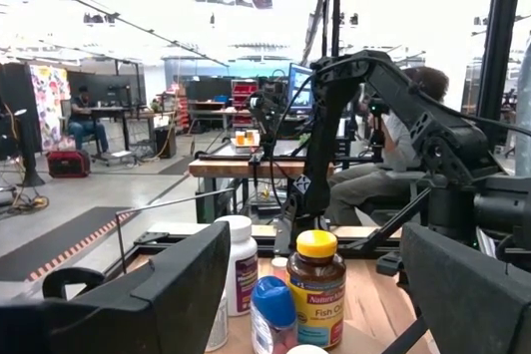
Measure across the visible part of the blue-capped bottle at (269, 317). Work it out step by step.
Physical size ~ 5.0 cm
Edges: (252, 317), (295, 317)
Size in the image = 295 - 252 = 43 px
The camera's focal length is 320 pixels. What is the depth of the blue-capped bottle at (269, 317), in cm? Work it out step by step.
Depth = focal length * physical size / size in the image = 320 * 5.0 / 43 = 37.2 cm
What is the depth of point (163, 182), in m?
4.237
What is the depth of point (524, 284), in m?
0.065
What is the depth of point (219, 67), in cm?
519.2
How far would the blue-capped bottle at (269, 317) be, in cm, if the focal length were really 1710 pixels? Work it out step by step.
Depth = focal length * physical size / size in the image = 1710 * 5.0 / 43 = 198.8 cm
